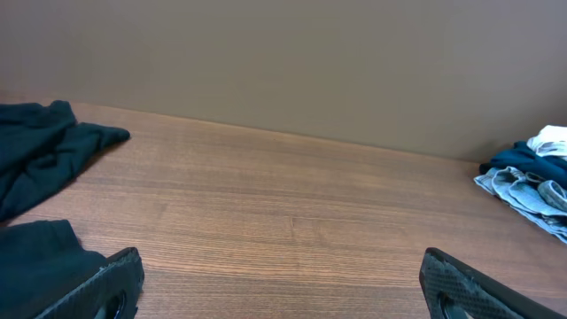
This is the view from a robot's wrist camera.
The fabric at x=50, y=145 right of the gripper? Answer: No.
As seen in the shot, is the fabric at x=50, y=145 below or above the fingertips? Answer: Above.
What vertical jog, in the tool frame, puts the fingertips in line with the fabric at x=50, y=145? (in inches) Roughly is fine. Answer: Down: 3 inches.
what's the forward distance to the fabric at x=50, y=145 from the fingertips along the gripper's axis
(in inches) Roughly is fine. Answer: Approx. 11 inches.
